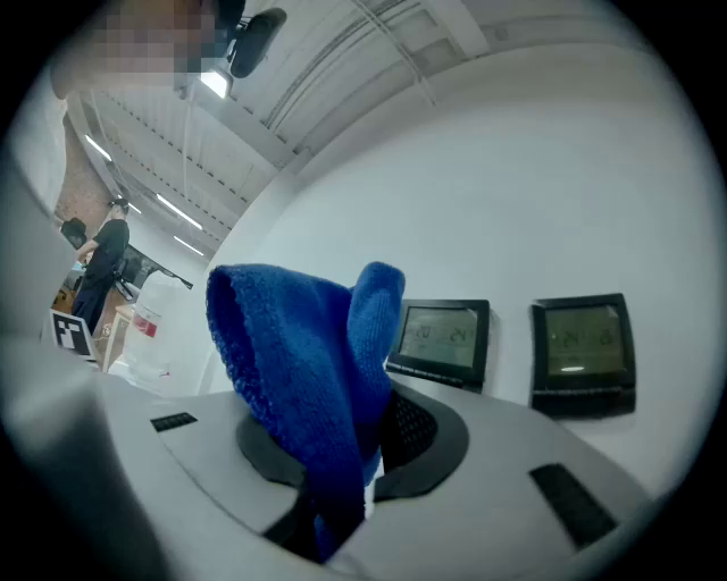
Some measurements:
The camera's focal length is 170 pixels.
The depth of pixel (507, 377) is 10 cm.
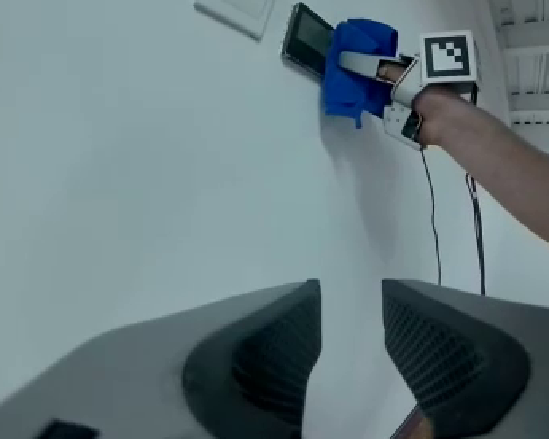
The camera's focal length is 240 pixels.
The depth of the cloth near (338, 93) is 29 cm.
